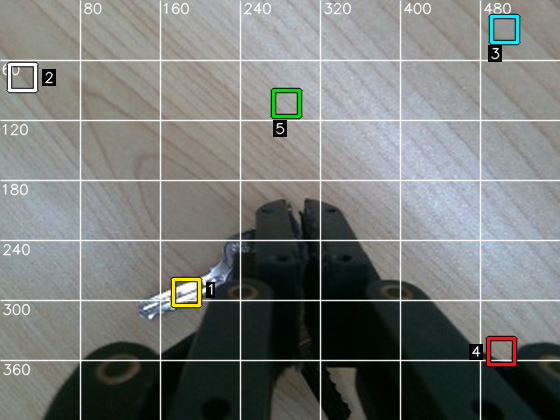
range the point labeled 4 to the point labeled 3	9.7 centimetres
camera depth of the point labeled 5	11.7 centimetres
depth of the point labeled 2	12.0 centimetres
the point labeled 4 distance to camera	12.0 centimetres
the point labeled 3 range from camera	11.4 centimetres
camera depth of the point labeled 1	12.2 centimetres
